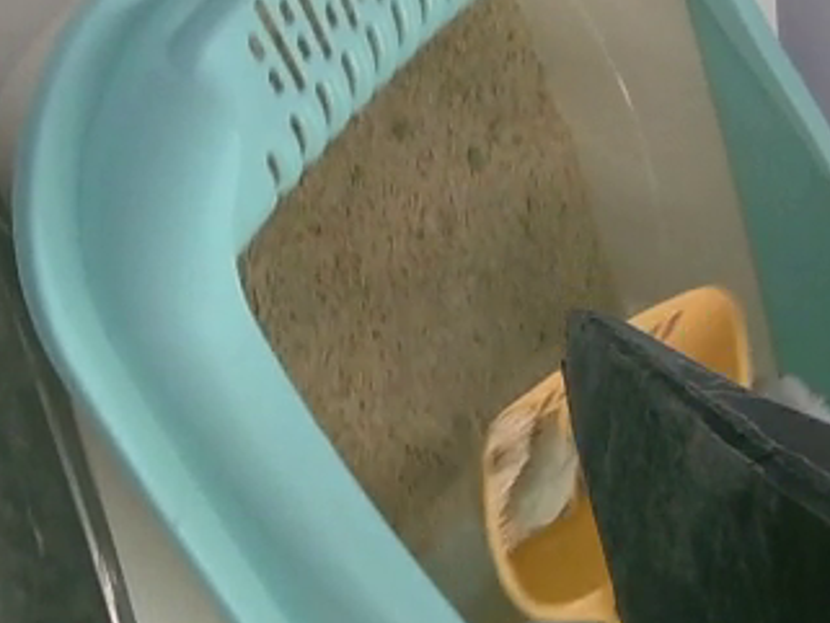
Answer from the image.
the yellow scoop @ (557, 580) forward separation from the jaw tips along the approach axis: 4.2 centimetres.
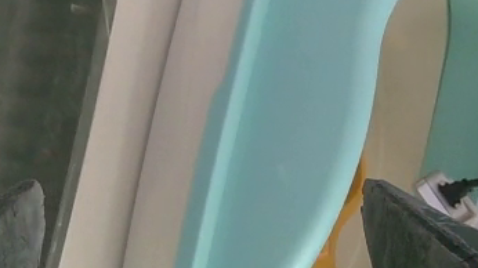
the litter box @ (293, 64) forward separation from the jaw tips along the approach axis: 14.1 centimetres.
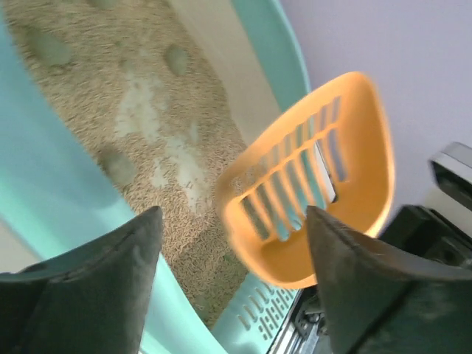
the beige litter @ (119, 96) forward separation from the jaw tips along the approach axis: 19.7 centimetres.
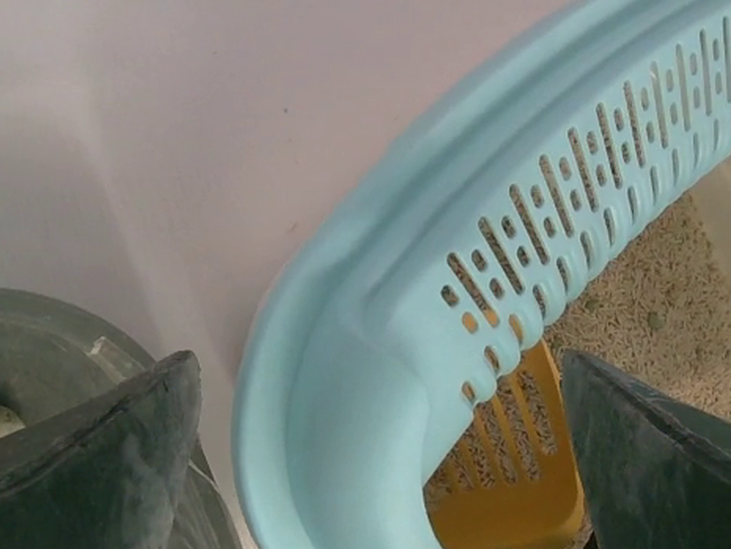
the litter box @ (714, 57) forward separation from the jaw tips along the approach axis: 12.3 centimetres.
